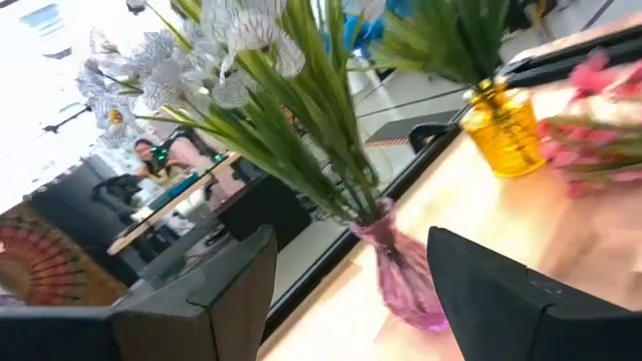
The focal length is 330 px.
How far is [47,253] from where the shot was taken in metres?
4.204

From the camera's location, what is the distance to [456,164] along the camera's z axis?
1.472 ft

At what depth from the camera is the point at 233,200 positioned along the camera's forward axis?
2595 mm

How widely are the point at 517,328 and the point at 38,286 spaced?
563.1cm

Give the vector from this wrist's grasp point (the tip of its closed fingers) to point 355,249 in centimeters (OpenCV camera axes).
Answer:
(3.1, 6.6, 31.4)

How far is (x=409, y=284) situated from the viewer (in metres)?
0.245

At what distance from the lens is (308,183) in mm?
199

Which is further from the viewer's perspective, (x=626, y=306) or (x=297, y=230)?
(x=297, y=230)

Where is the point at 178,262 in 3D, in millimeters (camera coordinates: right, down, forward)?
(-1307, 705, 2899)

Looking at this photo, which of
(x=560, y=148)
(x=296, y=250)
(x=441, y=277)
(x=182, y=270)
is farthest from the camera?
(x=182, y=270)

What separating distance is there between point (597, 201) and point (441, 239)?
25.7 centimetres

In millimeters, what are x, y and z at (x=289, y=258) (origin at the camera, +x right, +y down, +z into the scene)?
(-271, 586, 2555)

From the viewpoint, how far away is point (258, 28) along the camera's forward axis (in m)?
0.153

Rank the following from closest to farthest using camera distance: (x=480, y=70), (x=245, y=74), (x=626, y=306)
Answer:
(x=245, y=74), (x=626, y=306), (x=480, y=70)

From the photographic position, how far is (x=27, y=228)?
13.523 feet

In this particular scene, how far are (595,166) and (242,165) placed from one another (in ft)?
10.071

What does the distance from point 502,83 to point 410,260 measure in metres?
0.215

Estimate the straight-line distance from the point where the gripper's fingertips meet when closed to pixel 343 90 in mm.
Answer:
100

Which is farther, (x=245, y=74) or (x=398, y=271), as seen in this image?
(x=398, y=271)

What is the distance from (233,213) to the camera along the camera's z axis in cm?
253.9

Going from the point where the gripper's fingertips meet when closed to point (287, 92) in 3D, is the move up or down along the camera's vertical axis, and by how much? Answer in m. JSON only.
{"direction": "up", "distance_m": 0.067}

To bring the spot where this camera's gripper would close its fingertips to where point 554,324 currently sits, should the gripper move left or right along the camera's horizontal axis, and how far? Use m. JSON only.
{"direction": "right", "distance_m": 0.029}

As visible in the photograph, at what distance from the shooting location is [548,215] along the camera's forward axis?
28.5 centimetres

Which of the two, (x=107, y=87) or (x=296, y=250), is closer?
(x=107, y=87)

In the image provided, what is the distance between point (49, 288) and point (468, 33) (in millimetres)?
5565

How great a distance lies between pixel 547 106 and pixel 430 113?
313.3cm

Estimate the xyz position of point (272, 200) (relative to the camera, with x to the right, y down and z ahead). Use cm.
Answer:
(-41.9, 13.4, 265.1)
